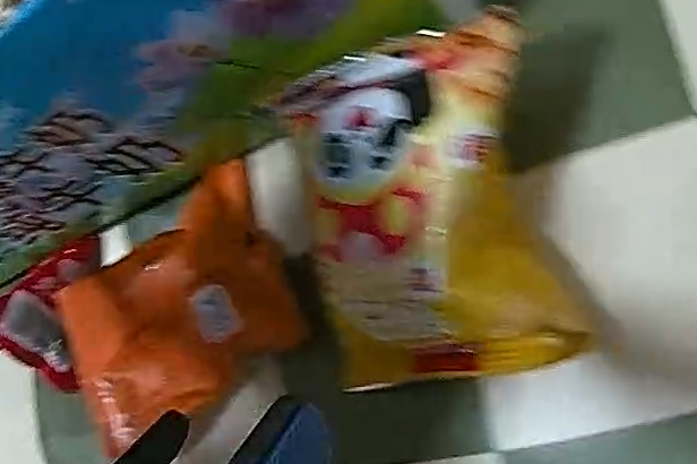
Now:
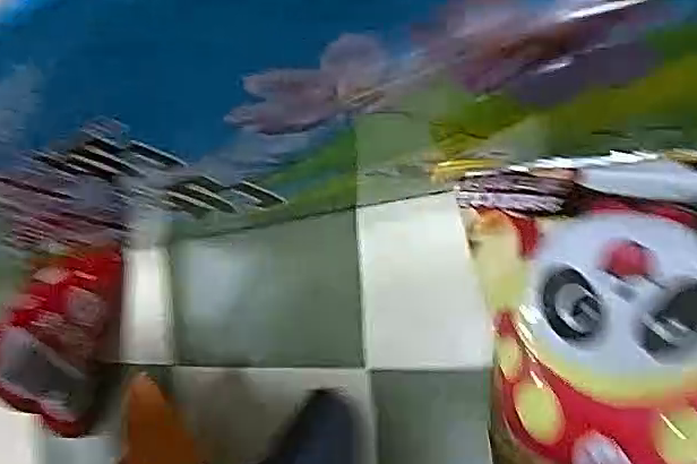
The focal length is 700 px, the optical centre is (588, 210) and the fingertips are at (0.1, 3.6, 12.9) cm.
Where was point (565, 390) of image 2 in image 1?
[335, 208]
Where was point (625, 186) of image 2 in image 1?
[360, 73]
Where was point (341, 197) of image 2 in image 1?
[224, 143]
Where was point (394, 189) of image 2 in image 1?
[256, 130]
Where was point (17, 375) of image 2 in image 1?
[21, 327]
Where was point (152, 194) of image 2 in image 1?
[102, 157]
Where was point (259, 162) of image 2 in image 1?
[161, 117]
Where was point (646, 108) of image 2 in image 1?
[373, 29]
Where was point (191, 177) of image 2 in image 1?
[123, 138]
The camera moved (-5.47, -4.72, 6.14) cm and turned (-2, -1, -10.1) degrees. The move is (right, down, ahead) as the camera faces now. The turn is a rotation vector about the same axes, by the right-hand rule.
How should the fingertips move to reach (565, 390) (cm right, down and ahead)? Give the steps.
Match in image 1: (335, 208)
Lens distortion: small
With the camera's turn undone = (335, 208) rotated by (2, 1, 10.1) degrees = (355, 141)
Shift in y = 141 − 390 = -249 px
Pixels from centre = 141 − 210 = -69 px
Depth = (focal length × move down − pixels from centre × move ahead) ÷ shift = (700 × (-4.72) − (-69) × 6.14) ÷ (-249) = (-3304 − (-423.66)) ÷ (-249) = -2880.34 ÷ (-249) = 11.6 cm
Right of the camera = (x − centre x) × depth ÷ focal length = (565 − 588) × 11.6 ÷ 700 = -0.4 cm
Down from the camera = (y − centre y) × depth ÷ focal length = (390 − 210) × 11.6 ÷ 700 = 3.0 cm
Offset = (right, down, depth) − fingertips = (-0.4, 3.0, 11.6) − (0.1, 3.6, 12.9) = (-0.5, -0.6, -1.3) cm
Between the fingers? yes
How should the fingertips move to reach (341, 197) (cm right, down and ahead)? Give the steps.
Match in image 1: (224, 143)
Lens distortion: too large to triangulate
Depth by eye ≈ 15.1 cm
Right of the camera ≈ -5.6 cm
Down from the camera ≈ -0.3 cm
Offset = (right, down, depth) − fingertips = (-5.6, -0.3, 15.1) − (0.1, 3.6, 12.9) = (-5.7, -3.9, 2.2) cm
Between the fingers? no
